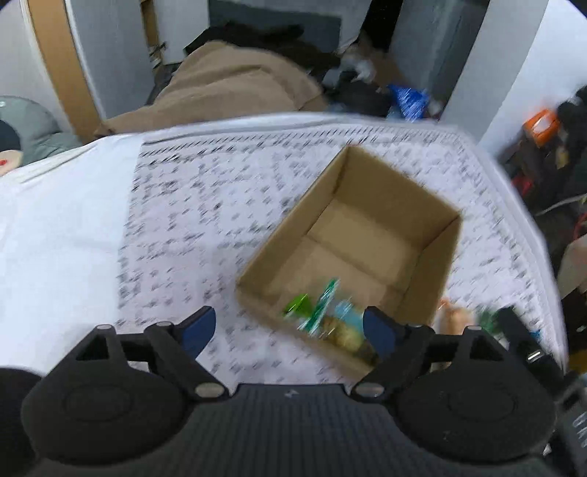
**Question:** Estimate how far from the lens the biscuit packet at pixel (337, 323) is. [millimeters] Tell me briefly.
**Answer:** The biscuit packet at pixel (337, 323) has a depth from the camera of 248 mm.

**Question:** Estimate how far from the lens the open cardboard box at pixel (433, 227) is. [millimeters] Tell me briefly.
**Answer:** The open cardboard box at pixel (433, 227) has a depth from the camera of 291 mm.

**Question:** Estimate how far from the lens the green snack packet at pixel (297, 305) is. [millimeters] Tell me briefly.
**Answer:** The green snack packet at pixel (297, 305) has a depth from the camera of 275 mm.

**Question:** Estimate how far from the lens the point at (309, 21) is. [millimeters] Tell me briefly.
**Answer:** The point at (309, 21) has a depth from the camera of 1317 mm.

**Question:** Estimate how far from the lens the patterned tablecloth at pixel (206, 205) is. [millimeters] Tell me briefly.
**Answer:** The patterned tablecloth at pixel (206, 205) has a depth from the camera of 344 mm.

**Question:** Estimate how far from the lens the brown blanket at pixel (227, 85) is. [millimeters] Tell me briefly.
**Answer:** The brown blanket at pixel (227, 85) has a depth from the camera of 573 mm.

